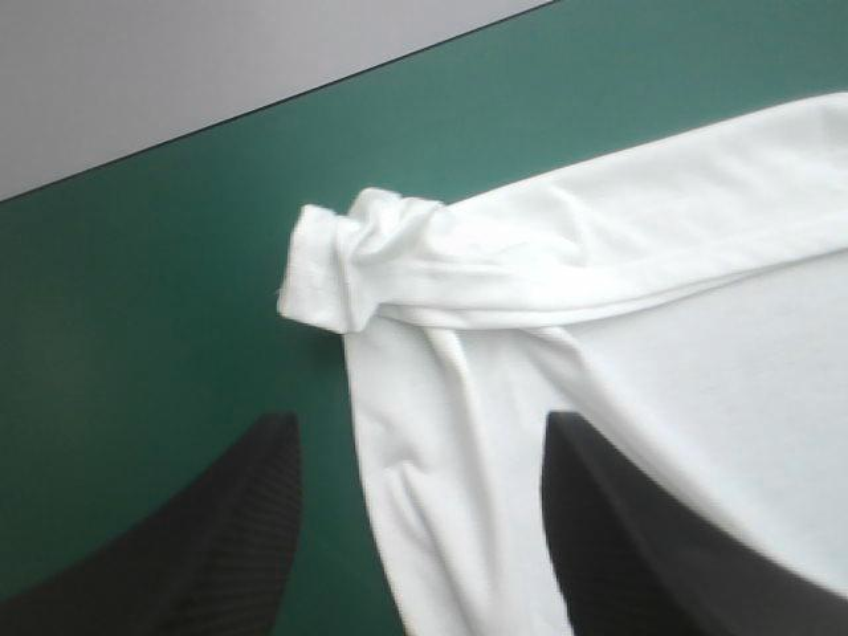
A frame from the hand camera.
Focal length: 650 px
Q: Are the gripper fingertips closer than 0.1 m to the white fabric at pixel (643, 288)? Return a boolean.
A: false
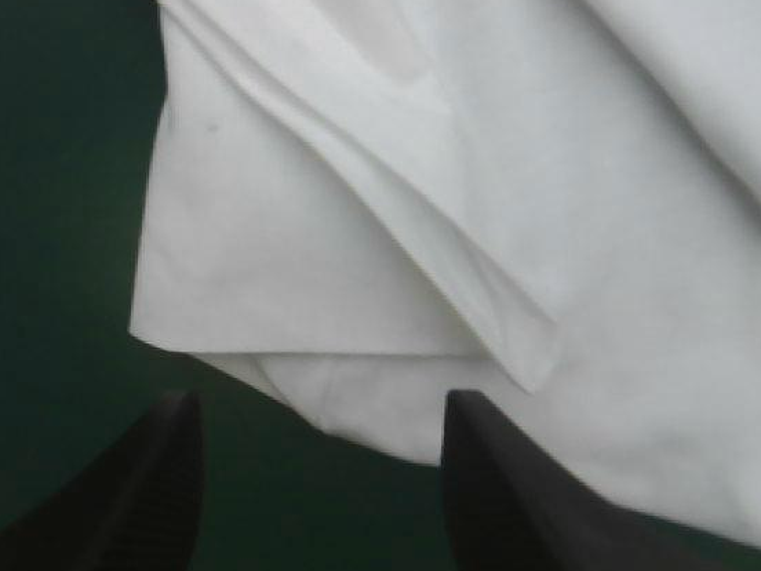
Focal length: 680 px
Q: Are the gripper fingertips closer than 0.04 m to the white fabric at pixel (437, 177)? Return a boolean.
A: false
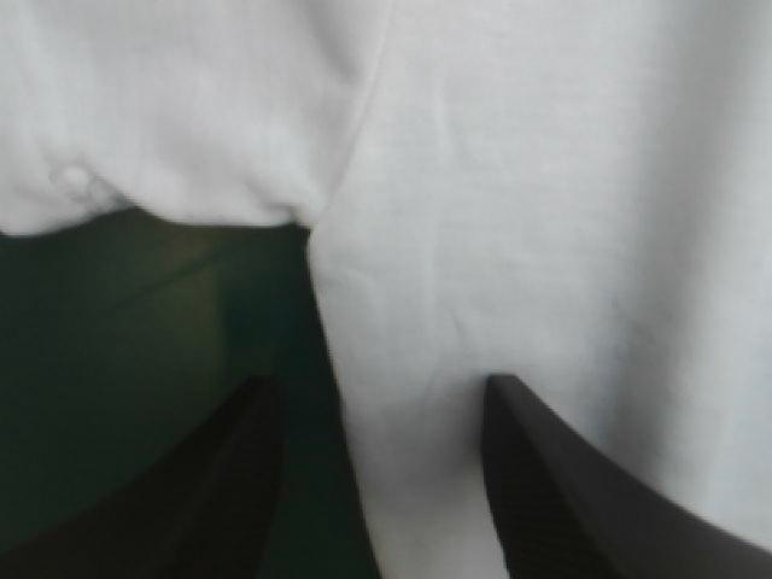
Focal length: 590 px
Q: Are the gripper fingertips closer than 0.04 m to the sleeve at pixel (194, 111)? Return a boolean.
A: false
